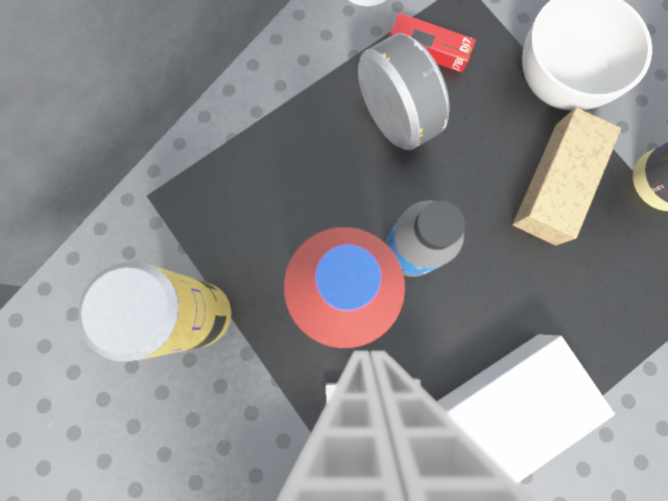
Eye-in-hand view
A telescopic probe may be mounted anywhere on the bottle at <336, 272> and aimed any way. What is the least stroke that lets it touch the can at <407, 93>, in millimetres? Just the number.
96
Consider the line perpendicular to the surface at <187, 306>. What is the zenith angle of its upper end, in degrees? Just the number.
90
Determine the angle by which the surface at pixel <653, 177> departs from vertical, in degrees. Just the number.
0
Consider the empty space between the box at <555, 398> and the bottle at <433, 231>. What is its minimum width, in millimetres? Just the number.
92
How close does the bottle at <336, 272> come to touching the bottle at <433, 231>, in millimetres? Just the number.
16
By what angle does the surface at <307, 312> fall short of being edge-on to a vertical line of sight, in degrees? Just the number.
33
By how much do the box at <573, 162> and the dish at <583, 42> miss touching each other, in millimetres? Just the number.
5
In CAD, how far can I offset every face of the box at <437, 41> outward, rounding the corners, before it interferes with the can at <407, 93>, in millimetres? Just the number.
33
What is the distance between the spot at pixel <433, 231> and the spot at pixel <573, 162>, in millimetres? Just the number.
164
